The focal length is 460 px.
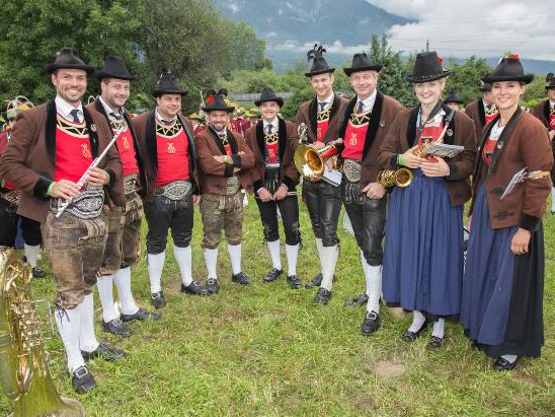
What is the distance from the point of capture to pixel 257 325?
5.08 metres

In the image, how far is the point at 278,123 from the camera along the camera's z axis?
6.16 meters

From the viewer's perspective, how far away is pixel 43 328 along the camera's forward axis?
5178mm

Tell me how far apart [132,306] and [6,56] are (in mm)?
27166

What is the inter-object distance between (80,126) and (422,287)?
11.2 ft

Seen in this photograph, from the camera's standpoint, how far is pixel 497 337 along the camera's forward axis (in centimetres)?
399

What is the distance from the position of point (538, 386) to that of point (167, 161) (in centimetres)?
426

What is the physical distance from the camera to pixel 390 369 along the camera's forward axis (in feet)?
13.9

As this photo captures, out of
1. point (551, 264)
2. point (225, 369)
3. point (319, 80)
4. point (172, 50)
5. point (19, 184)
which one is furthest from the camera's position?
point (172, 50)

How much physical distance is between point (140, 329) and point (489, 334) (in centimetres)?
348

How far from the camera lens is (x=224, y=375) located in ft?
13.6

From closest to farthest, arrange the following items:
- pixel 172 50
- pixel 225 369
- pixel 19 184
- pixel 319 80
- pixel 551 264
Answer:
pixel 19 184 → pixel 225 369 → pixel 319 80 → pixel 551 264 → pixel 172 50

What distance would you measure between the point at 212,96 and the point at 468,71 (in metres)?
29.4

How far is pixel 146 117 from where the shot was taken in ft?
17.6

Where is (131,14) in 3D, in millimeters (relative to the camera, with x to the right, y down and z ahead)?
(-9157, -12098, 28732)

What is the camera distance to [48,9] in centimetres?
2493

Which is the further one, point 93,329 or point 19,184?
point 93,329

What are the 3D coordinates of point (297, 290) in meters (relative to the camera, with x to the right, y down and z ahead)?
(0.26, 1.08, 6.08)

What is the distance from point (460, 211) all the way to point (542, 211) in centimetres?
76

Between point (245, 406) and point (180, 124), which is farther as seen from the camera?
point (180, 124)

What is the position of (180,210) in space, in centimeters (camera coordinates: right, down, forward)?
(-118, 2, 563)

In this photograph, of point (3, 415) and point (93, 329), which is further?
point (93, 329)

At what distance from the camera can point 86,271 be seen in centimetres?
403
